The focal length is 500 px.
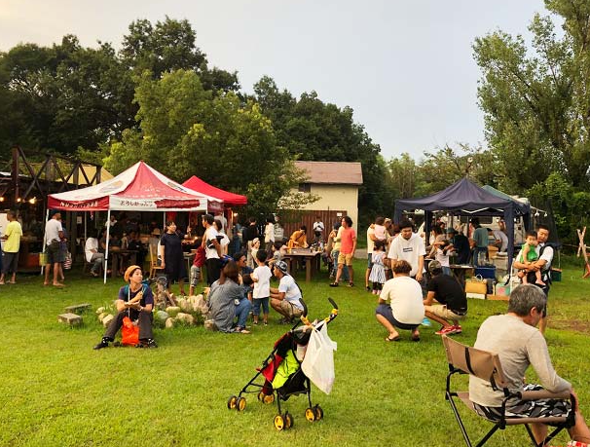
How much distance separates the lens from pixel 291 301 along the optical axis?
789cm

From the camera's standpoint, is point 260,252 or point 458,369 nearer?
point 458,369

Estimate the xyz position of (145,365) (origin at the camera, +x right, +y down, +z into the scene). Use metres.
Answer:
(-1.70, 1.62, 5.66)

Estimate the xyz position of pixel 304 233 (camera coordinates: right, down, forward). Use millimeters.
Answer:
(305, 321, 16514)

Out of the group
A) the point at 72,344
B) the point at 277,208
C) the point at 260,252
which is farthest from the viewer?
the point at 277,208

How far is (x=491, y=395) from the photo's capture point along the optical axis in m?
3.34

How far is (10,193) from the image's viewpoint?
46.8 ft

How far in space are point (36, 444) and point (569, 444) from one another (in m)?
3.63

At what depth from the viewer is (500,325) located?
339 centimetres

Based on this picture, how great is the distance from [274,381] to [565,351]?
4.45 m

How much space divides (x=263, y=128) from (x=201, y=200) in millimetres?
7705

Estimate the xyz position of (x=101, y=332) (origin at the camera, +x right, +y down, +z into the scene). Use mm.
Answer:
(-2806, 1582, 7204)

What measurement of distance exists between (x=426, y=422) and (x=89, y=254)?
10.9 m

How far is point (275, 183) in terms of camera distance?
63.1 feet

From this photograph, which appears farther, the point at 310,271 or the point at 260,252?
the point at 310,271

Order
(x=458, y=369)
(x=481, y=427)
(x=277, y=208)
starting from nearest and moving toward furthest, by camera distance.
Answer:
(x=458, y=369) < (x=481, y=427) < (x=277, y=208)

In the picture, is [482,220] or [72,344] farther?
[482,220]

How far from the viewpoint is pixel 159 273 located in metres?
11.4

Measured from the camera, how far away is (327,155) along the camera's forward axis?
1590 inches

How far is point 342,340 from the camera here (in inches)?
274

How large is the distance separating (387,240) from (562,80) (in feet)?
61.2

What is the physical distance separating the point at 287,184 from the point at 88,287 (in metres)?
10.2

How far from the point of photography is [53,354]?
235 inches
